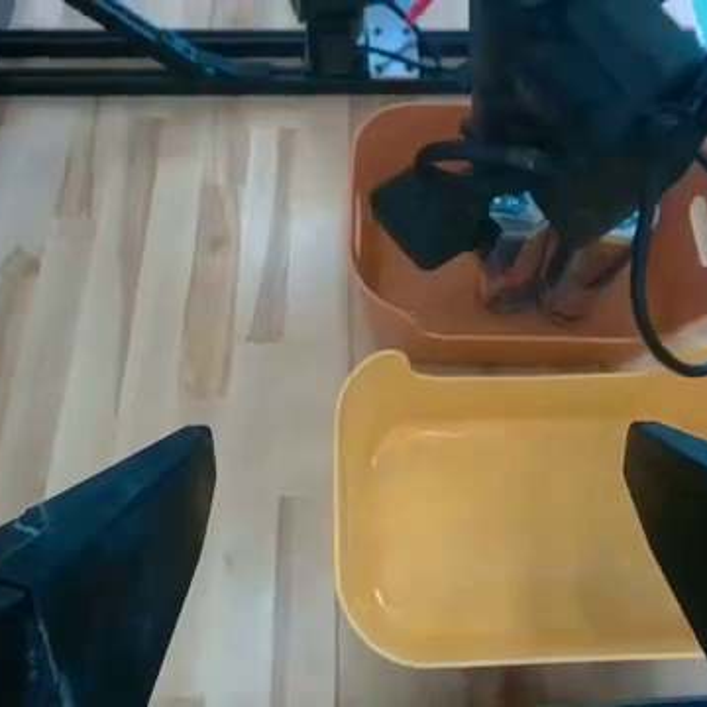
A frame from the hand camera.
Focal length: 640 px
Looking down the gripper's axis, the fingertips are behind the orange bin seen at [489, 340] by 0.323 m.
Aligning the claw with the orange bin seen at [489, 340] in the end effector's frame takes 0.068 m right and 0.093 m down.
